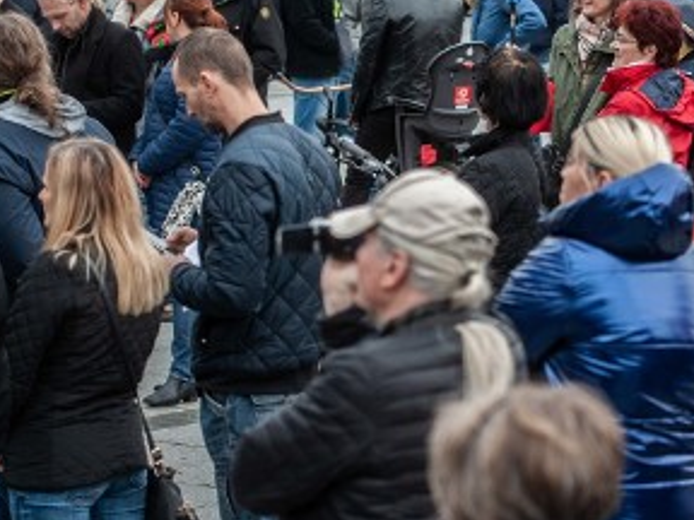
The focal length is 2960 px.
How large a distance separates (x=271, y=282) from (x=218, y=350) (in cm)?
24

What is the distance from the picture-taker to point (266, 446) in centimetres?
550

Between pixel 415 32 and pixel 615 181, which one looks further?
pixel 415 32

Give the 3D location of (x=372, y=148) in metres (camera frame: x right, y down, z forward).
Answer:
(0.14, -0.60, 15.88)

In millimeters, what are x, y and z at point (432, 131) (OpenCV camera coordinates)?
(441, -664, 15224)

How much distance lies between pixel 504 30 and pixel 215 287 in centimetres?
934

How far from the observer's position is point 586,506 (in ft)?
13.5

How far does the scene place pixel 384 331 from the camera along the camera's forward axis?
5527 millimetres

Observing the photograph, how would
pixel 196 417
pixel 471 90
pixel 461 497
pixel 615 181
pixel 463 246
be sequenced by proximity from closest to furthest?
pixel 461 497, pixel 463 246, pixel 615 181, pixel 196 417, pixel 471 90

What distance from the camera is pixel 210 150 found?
42.1 feet

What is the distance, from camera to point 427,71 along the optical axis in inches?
609

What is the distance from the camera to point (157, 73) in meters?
13.5

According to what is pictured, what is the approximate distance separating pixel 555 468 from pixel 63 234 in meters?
3.49

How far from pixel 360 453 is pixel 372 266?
349mm

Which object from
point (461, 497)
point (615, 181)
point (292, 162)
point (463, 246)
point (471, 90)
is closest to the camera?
point (461, 497)

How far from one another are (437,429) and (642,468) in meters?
2.44

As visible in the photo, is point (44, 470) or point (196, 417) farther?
point (196, 417)

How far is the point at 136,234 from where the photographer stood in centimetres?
744

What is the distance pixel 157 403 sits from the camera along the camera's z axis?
1275 cm

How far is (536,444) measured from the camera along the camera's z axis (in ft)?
13.4

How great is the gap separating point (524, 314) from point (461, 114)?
8.67m

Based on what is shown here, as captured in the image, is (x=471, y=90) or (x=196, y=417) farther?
(x=471, y=90)

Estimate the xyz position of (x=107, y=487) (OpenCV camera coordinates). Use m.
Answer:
(-0.60, 0.57, 7.46)
